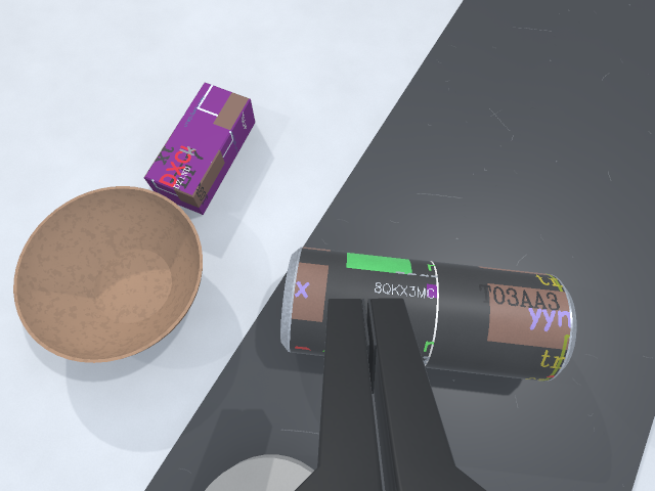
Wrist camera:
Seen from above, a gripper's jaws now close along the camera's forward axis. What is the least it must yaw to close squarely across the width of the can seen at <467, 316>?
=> 6 degrees
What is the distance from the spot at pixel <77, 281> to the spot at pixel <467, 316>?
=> 207 mm
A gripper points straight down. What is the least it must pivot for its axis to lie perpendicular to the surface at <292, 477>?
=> 0 degrees
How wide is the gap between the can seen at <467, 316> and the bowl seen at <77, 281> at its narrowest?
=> 44 mm
